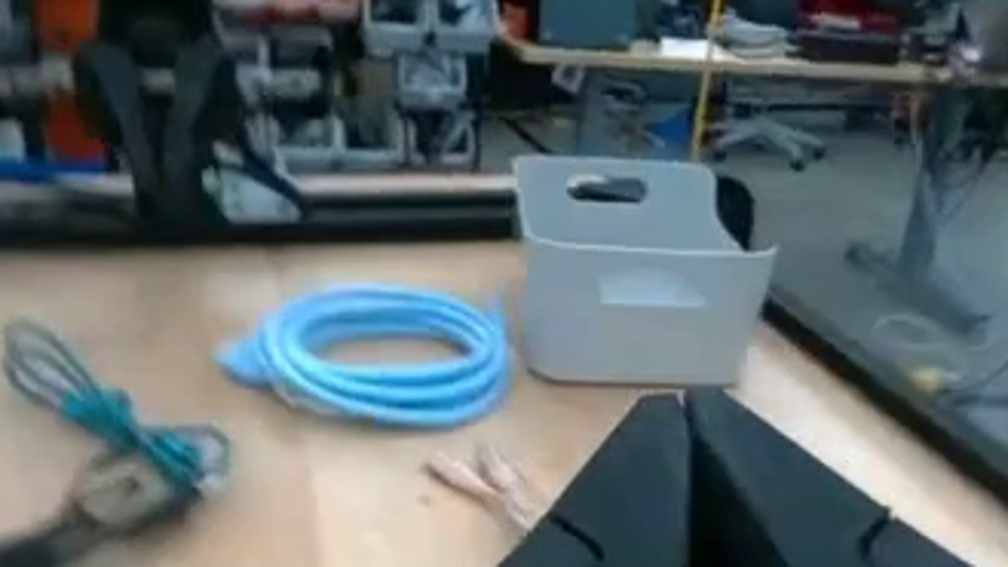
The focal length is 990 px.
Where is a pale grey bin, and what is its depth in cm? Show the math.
Location: (648, 286)
Edge pixels: (528, 271), (770, 271)
Span in pixels = 770 - 528 = 242 px
Physical span ≈ 12.8 cm
Distance = focal length * physical span / span in pixels = 990 * 12.8 / 242 = 52.4 cm
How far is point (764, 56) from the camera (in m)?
2.60
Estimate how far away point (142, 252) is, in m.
0.67
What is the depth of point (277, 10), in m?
2.24
